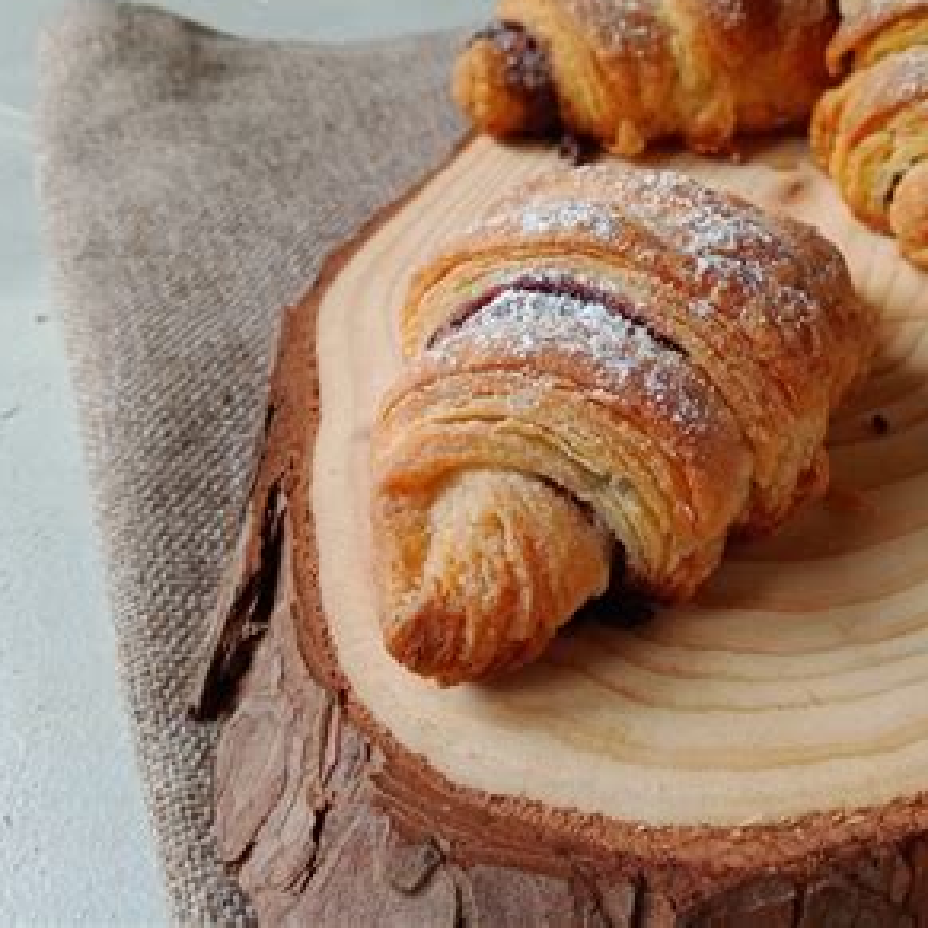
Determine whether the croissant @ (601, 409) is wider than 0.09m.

No.

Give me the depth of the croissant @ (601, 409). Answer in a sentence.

In camera coordinates, the croissant @ (601, 409) has a depth of 0.436m.

